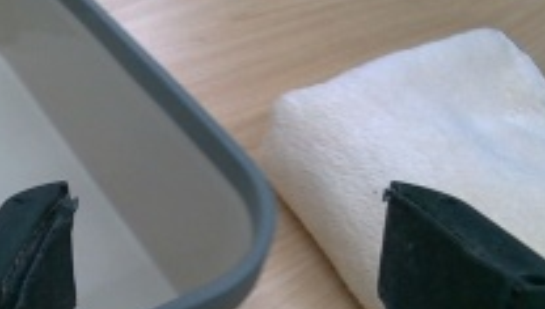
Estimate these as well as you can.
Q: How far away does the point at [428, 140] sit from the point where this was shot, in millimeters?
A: 257 mm
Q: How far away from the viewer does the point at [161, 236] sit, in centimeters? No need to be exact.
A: 23 cm
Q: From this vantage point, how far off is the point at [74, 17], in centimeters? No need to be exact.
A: 23 cm
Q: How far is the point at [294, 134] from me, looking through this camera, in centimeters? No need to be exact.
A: 26 cm
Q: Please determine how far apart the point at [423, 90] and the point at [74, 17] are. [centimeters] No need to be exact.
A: 16 cm
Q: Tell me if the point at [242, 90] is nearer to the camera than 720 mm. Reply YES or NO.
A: YES
